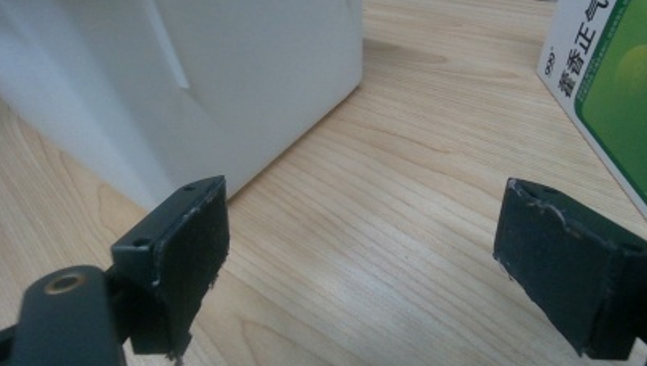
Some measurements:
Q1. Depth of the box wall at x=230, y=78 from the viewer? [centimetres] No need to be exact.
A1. 14 cm

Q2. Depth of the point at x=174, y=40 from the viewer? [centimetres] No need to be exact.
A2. 12 cm

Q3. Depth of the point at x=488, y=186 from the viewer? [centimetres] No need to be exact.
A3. 16 cm

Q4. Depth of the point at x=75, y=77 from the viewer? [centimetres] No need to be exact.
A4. 10 cm

